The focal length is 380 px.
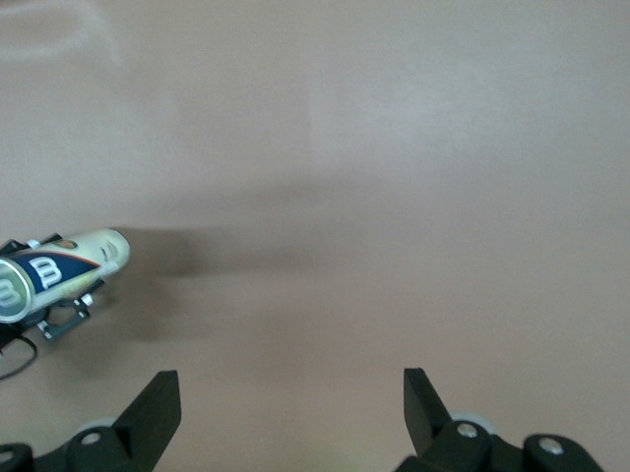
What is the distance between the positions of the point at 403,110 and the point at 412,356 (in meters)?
0.395

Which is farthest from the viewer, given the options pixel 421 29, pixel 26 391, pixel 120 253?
pixel 26 391

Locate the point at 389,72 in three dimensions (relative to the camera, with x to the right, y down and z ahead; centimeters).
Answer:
(10.2, -23.5, 53.9)

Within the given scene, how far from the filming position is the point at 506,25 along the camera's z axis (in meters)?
0.511

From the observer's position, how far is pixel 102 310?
0.671 m

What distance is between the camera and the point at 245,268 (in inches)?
24.80

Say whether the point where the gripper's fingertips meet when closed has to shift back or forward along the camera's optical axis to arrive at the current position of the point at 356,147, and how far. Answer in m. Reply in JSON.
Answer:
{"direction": "forward", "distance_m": 0.404}

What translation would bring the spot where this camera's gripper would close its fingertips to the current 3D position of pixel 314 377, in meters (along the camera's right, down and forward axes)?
(0.006, 0.184, 0.499)

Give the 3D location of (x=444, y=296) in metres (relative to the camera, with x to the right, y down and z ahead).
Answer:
(0.203, 0.094, 0.607)

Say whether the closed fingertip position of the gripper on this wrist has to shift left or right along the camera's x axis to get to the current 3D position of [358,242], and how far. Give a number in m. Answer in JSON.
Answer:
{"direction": "right", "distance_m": 0.076}

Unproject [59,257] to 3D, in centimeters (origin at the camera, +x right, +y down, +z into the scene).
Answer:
(-33.2, 2.5, 48.6)

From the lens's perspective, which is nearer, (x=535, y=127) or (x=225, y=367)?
(x=535, y=127)

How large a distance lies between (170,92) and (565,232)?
63.2 centimetres

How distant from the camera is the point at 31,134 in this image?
1.992 ft

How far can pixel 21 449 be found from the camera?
0.322ft

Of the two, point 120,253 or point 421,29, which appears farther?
point 120,253

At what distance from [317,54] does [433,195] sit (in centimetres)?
26.6

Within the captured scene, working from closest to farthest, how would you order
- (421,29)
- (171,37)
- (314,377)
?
(421,29), (171,37), (314,377)

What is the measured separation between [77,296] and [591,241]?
76.9 centimetres

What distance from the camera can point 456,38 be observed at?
0.521 meters

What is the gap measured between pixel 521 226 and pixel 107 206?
65.7 cm

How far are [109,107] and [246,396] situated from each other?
0.536 metres

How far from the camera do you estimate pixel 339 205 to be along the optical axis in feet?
1.937

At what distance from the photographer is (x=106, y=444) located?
0.100 metres

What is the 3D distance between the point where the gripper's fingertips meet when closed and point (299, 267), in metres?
0.457

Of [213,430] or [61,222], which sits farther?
[213,430]

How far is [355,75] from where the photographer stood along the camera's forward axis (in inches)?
21.45
